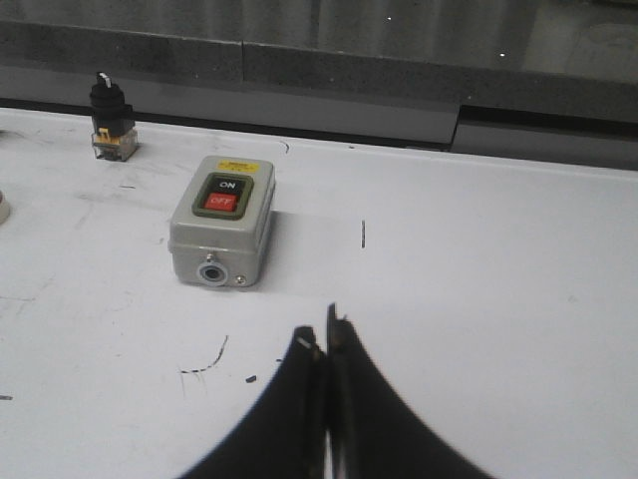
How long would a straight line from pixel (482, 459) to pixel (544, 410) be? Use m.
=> 0.052 metres
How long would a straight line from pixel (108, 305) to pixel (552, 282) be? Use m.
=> 0.311 metres
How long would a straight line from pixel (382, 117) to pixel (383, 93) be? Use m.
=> 0.036 metres
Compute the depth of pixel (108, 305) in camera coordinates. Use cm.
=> 31.3 centimetres
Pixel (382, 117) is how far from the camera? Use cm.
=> 51.6 centimetres
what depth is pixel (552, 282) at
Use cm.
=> 36.5 centimetres
